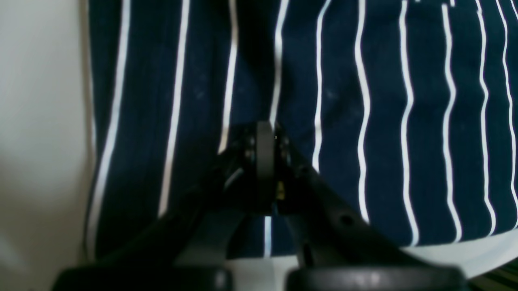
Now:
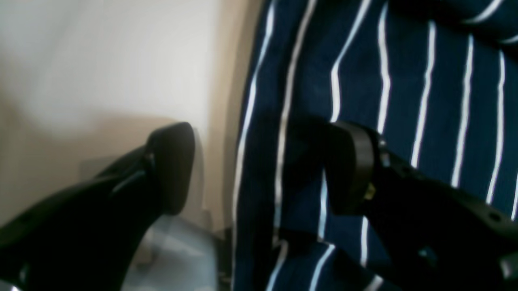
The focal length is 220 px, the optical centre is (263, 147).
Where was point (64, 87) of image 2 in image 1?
out of view
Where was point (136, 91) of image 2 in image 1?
out of view
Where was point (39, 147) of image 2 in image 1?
out of view
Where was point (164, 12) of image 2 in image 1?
out of view
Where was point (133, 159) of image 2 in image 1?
on the gripper
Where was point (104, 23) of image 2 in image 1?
out of view
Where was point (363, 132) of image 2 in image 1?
on the gripper
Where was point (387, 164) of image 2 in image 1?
on the gripper
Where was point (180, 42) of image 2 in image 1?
out of view
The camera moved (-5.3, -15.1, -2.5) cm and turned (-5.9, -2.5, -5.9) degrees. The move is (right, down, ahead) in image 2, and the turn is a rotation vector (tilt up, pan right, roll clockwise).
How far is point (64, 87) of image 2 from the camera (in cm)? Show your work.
Same point in image 1: out of view, so can't triangulate
Depth: about 10.4 cm
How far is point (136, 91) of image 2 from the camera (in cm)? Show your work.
Same point in image 1: out of view, so can't triangulate
Depth: about 10.6 cm
